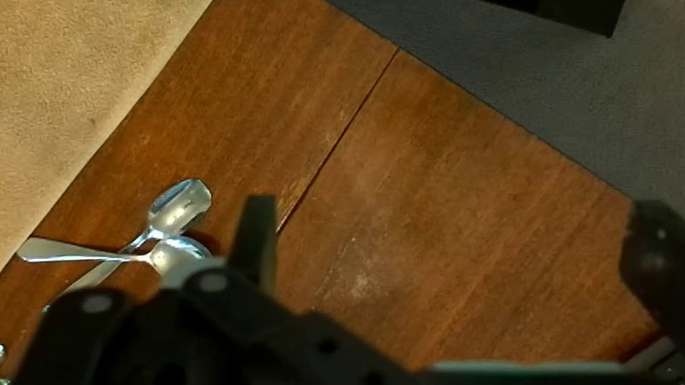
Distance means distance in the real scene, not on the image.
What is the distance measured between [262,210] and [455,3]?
1143 mm

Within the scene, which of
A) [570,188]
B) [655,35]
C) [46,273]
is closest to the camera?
[570,188]

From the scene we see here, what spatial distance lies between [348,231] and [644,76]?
866 mm

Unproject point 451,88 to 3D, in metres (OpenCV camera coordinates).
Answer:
(0.087, -0.084, 0.521)

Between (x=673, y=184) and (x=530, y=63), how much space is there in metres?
0.343

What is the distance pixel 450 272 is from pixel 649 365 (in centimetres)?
16.6

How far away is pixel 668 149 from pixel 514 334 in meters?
0.822

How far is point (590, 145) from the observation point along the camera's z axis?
122.5cm

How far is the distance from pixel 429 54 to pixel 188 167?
77.4 cm

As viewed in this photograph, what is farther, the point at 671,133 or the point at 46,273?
the point at 671,133

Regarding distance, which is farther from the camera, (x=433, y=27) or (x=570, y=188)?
(x=433, y=27)

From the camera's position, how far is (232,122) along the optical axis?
1.811 feet

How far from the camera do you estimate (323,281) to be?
1.862ft

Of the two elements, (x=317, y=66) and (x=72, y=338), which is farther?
(x=317, y=66)

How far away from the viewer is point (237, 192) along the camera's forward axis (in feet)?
1.850

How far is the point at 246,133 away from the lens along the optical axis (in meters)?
0.553

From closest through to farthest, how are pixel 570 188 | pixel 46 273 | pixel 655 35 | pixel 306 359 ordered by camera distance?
pixel 306 359, pixel 570 188, pixel 46 273, pixel 655 35

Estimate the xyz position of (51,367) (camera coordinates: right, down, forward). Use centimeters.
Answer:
(-4.2, 2.5, 9.4)

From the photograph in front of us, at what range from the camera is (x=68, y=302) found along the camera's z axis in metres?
0.108

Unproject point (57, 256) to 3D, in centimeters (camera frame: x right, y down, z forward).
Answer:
(-26.3, 5.9, 59.8)

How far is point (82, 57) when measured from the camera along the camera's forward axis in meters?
0.554

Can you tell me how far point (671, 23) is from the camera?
1160 millimetres

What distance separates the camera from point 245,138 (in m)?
0.553
